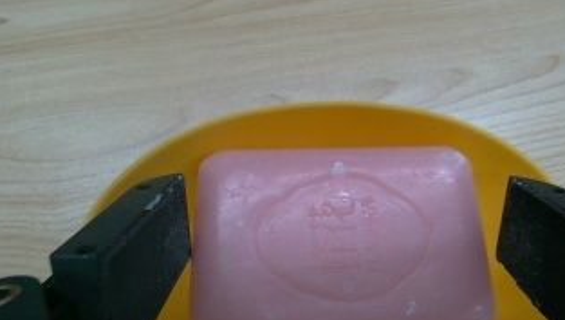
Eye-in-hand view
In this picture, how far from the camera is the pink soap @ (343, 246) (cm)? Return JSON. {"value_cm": 7.5}
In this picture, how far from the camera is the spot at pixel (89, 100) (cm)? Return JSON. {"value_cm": 17.2}
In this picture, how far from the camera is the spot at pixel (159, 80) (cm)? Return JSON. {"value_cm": 17.6}
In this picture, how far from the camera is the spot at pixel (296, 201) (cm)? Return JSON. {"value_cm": 7.8}
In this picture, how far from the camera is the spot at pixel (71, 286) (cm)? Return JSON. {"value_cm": 6.4}
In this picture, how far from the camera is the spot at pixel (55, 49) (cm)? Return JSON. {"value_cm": 18.0}
